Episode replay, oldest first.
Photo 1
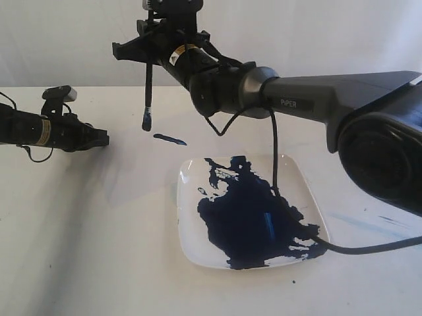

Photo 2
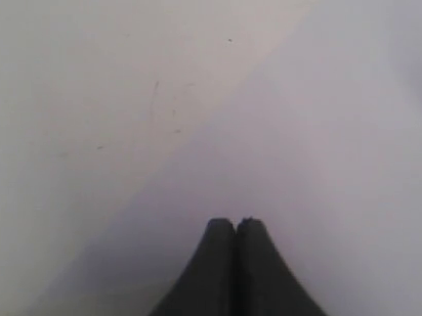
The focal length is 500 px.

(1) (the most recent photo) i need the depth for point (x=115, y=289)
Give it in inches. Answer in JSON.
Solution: {"answer_in": 4.9}
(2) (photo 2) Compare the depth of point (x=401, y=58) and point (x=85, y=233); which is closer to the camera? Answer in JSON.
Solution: {"answer": "point (x=85, y=233)"}
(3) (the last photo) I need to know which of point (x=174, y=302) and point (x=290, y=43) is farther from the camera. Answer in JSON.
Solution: {"answer": "point (x=290, y=43)"}
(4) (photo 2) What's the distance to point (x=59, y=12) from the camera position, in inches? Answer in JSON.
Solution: {"answer_in": 6.0}
